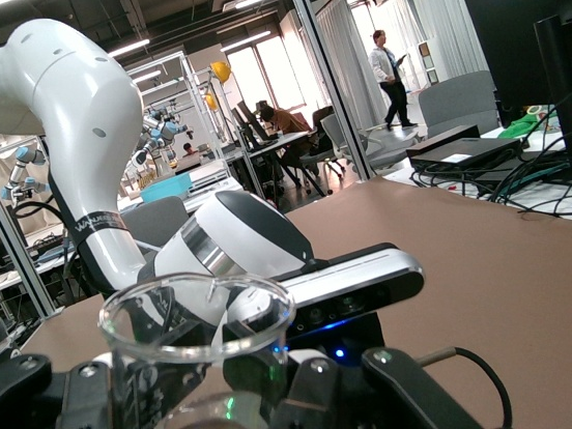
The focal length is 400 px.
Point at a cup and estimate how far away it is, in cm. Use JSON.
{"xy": [209, 324], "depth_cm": 14.2}
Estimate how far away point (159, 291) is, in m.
0.142
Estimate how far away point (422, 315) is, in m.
0.582
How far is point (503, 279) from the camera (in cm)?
58.9
